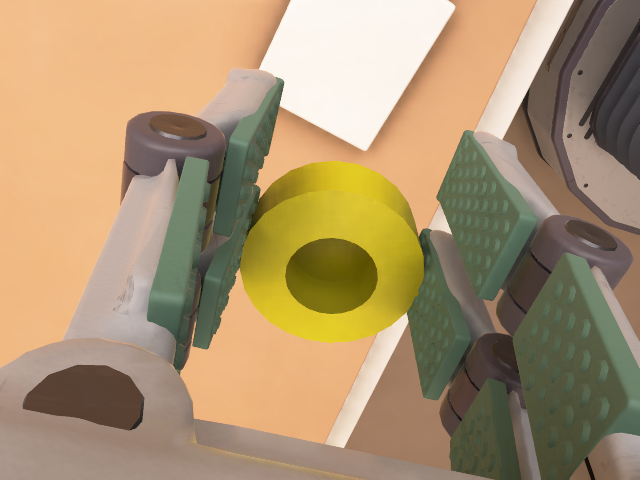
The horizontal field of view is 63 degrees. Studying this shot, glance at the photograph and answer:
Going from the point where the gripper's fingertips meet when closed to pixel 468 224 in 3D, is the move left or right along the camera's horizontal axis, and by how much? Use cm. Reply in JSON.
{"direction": "right", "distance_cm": 2.6}

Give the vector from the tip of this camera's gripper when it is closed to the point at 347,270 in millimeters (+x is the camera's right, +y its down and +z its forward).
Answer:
(1, 13, 23)

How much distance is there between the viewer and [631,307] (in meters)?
1.448

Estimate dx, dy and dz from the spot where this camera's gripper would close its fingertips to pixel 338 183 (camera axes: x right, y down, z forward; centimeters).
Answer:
(-0.2, -0.9, -0.1)

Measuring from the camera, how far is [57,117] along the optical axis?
0.339 metres

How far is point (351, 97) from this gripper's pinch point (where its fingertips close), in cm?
19.5

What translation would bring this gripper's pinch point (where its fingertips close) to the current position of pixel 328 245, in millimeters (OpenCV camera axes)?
(-5, 6, 19)

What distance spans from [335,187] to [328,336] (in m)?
0.045

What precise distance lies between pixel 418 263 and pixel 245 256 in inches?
1.75

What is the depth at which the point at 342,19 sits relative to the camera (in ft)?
0.933

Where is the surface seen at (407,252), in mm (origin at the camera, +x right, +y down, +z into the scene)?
(22, 3, 132)

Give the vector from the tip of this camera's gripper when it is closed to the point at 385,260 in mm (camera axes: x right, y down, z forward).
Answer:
(10, 10, 3)

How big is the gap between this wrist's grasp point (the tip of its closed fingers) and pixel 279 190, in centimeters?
2.0

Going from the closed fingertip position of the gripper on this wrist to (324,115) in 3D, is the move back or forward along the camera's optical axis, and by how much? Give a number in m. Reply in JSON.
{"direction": "forward", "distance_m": 0.184}

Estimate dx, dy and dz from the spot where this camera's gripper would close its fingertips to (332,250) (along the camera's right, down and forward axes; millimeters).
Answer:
(-3, 8, 19)

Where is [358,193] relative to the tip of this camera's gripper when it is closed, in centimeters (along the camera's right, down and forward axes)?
(0.2, -0.6, -0.4)

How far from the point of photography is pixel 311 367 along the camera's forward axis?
17.53 inches

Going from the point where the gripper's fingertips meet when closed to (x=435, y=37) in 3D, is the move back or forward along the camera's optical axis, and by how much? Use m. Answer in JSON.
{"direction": "forward", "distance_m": 0.159}

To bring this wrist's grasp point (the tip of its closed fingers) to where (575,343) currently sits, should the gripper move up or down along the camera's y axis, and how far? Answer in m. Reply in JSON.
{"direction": "down", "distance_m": 0.019}

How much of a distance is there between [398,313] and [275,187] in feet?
0.156
